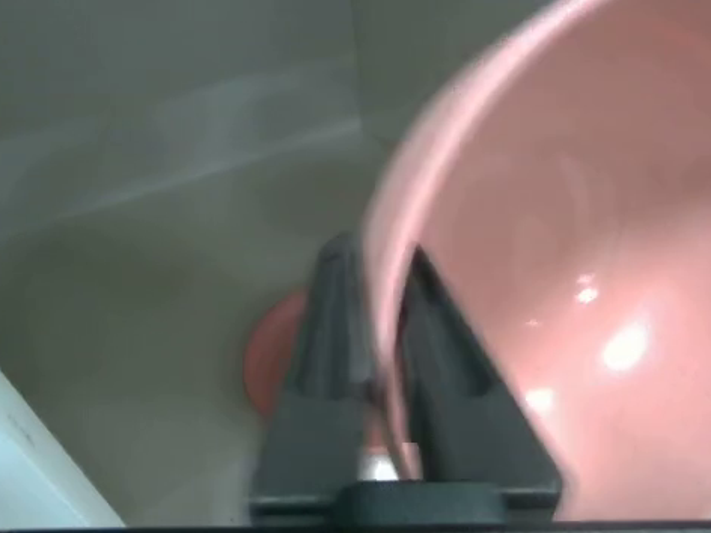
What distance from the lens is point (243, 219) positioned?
434 millimetres

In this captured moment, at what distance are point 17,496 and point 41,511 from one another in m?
0.01

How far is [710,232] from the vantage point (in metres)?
0.18

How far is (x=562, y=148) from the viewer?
0.16 metres

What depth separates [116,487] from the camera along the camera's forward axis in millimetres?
291

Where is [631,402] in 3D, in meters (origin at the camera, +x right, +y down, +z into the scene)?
(0.100, 0.050, 0.181)

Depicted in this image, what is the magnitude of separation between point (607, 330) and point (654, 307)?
0.02m

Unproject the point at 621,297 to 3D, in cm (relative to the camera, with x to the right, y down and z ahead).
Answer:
(9.9, 1.2, 18.8)

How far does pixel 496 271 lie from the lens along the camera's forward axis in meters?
0.17

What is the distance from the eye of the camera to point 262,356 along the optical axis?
34.9cm

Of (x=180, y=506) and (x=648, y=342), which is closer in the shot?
(x=648, y=342)

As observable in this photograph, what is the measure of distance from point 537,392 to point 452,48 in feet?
1.37

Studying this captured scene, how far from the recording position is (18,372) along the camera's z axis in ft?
1.18

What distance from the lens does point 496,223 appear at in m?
0.16

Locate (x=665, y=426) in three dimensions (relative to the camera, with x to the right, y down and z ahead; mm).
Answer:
(110, 57, 177)

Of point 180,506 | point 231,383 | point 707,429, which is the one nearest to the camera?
point 707,429

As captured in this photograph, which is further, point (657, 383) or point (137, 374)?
point (137, 374)

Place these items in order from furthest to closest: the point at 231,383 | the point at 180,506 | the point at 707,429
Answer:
the point at 231,383 → the point at 180,506 → the point at 707,429

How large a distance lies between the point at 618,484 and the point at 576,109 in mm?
126

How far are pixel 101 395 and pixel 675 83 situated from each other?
1.213ft

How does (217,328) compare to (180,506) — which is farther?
(217,328)

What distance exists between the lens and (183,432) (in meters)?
0.32

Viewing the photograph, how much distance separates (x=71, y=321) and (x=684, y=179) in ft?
1.39
